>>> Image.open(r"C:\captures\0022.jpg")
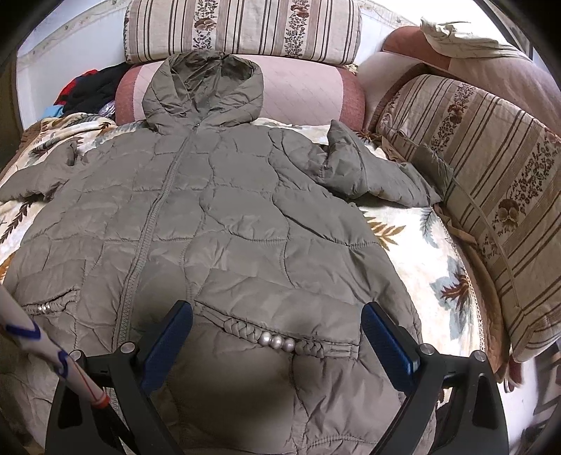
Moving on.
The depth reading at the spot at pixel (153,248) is 7 inches.
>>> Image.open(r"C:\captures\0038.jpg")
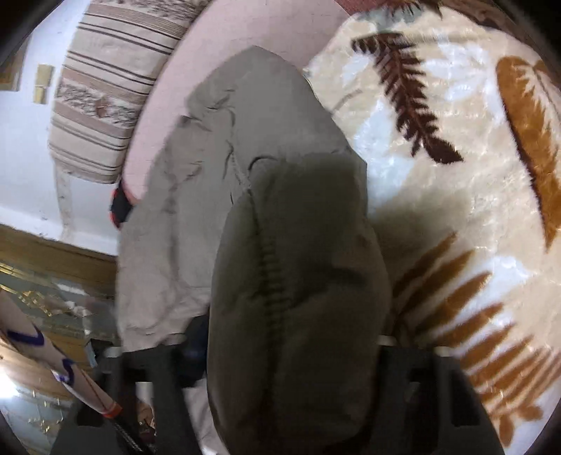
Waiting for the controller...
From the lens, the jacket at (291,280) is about 3 inches away.
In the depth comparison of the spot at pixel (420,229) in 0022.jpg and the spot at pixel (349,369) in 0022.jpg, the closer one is the spot at pixel (349,369) in 0022.jpg.
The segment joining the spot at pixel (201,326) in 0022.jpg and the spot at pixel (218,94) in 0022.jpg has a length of 21 inches.
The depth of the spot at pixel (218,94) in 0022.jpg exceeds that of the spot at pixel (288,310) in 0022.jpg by 11 inches.
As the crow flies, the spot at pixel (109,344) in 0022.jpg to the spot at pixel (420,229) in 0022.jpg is 18 inches.
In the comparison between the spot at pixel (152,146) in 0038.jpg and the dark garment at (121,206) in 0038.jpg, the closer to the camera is the spot at pixel (152,146) in 0038.jpg.
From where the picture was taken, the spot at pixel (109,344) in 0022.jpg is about 5 inches away.
